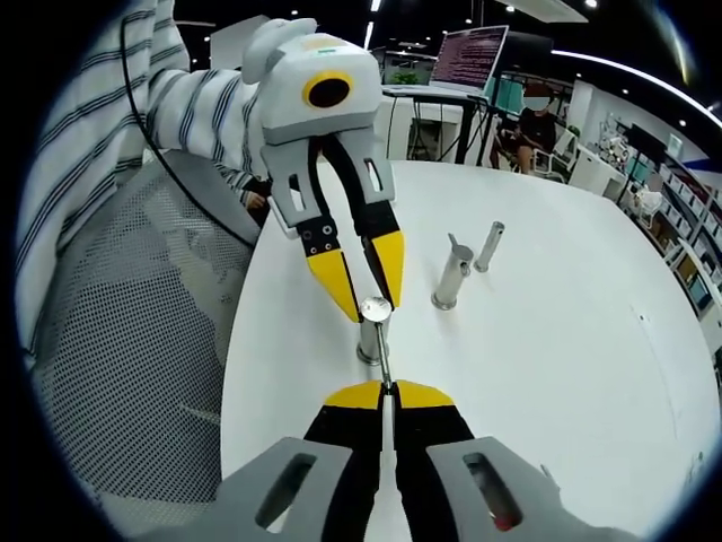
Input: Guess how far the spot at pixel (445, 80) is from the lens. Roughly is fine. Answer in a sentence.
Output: I'd say 21 inches.
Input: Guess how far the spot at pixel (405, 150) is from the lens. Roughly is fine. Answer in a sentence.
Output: I'd say 68 inches.
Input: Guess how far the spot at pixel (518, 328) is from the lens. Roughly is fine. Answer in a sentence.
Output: I'd say 8 inches.
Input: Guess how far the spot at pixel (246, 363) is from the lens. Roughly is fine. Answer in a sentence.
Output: I'd say 7 inches.
